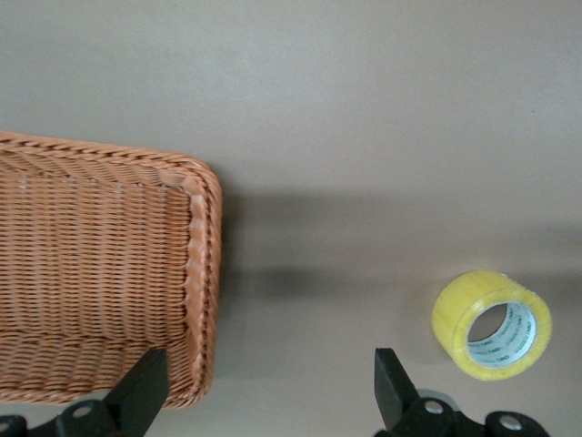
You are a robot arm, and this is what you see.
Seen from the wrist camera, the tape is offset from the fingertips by 24.6 cm right.
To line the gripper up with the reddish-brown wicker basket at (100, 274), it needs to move 18.5 cm left.
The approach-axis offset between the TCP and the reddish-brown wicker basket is 18.8 cm.
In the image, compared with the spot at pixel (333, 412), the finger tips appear higher.
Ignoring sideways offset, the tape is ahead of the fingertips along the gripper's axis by 24.6 cm.
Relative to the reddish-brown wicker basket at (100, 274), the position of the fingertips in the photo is lower.
